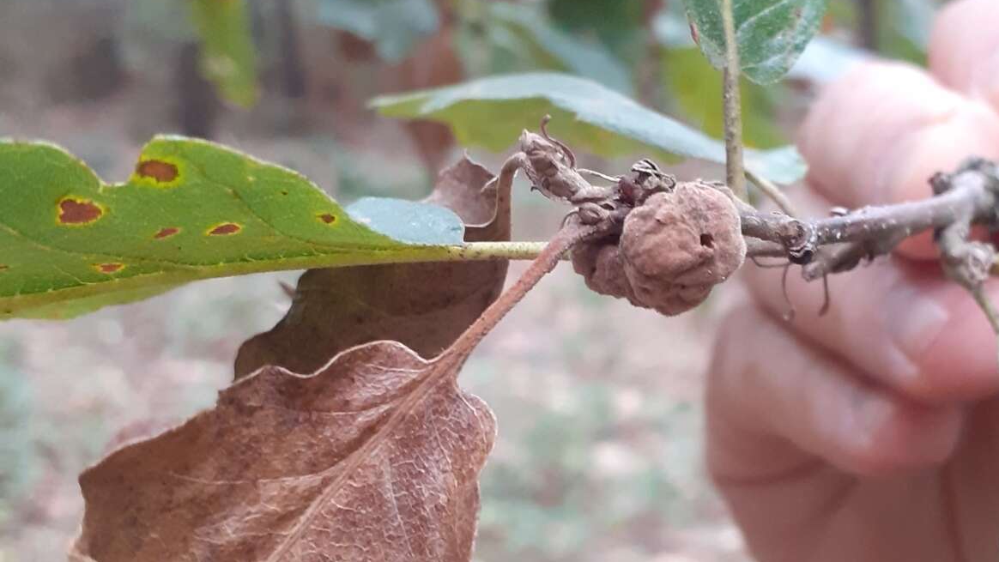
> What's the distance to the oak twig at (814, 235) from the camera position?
20.1 centimeters.
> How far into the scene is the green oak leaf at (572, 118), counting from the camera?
Roughly 24.9 centimeters from the viewpoint.
